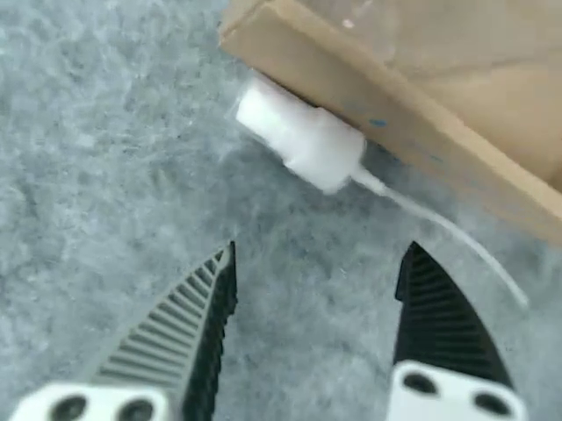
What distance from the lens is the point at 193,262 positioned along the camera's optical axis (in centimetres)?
14.1

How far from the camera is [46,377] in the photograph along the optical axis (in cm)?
13.7

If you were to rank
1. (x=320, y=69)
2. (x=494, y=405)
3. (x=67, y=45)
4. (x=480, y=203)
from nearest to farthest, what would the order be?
(x=494, y=405)
(x=320, y=69)
(x=67, y=45)
(x=480, y=203)

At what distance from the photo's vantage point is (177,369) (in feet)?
0.27

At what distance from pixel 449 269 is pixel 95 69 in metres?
0.15

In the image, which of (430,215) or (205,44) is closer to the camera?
(205,44)

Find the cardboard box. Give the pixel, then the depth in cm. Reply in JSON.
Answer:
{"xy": [421, 115], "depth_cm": 8.9}

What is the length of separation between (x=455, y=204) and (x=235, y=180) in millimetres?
93

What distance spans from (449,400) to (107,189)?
0.11 meters

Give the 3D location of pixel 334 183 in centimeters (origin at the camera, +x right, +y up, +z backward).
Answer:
(1.7, 0.9, -12.7)

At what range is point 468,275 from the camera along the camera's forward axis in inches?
6.87

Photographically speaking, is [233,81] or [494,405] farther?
[233,81]

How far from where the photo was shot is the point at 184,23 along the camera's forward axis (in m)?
0.13

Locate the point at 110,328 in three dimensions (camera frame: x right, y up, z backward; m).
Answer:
(-0.059, -0.040, -0.139)

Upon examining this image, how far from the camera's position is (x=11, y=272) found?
5.02 inches

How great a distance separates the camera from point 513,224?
0.18m

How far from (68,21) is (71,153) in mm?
39

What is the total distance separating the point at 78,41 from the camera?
0.12 meters
